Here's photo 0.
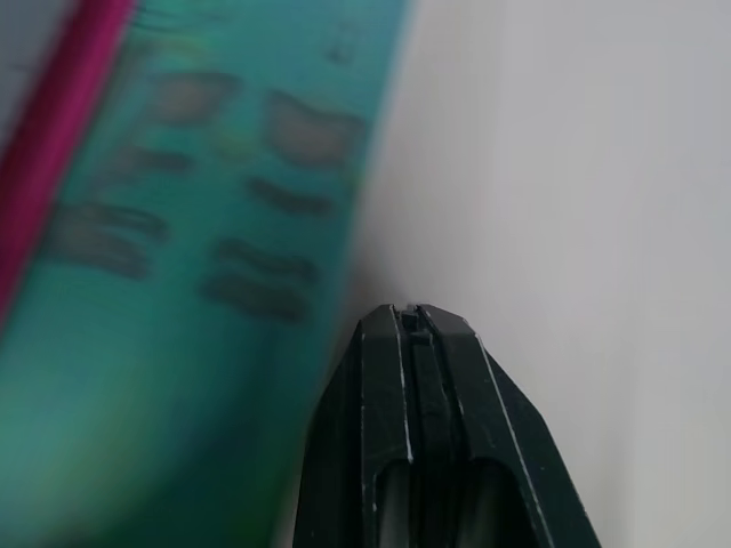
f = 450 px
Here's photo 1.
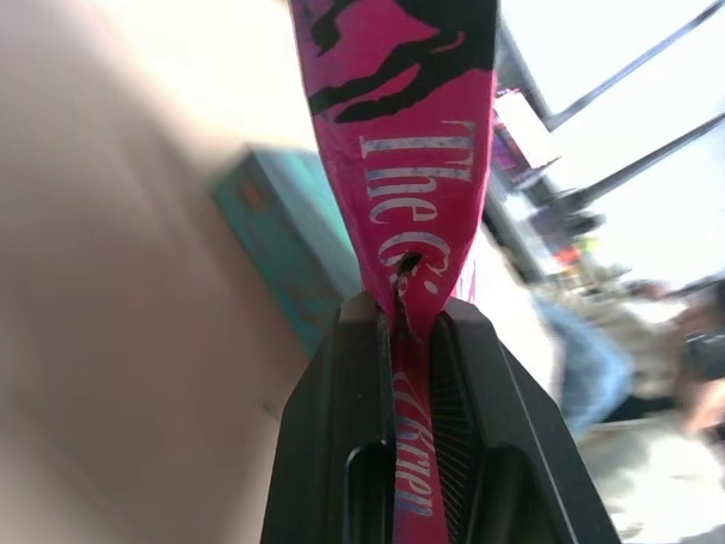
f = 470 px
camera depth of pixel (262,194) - 0.230 meters
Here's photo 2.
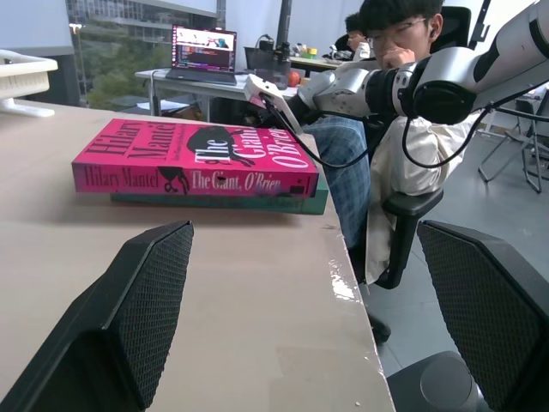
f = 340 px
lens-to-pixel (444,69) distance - 0.365 meters
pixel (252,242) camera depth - 0.330 meters
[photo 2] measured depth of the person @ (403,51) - 0.860 meters
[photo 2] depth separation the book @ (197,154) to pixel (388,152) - 0.514 meters
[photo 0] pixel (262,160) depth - 0.094 meters
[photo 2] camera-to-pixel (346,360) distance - 0.222 meters
